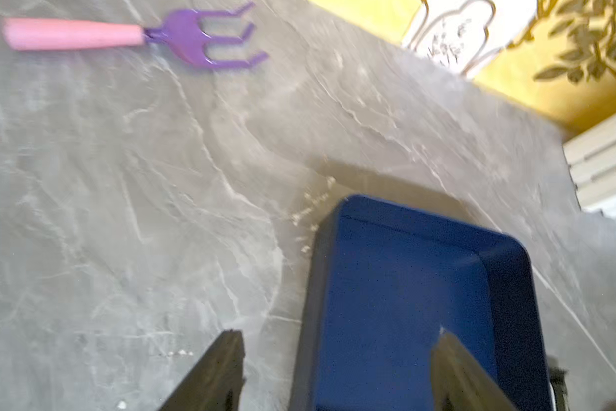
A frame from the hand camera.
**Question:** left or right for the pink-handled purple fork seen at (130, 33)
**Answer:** Left.

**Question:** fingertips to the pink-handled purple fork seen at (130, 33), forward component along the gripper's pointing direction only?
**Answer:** The pink-handled purple fork seen at (130, 33): 273 mm.

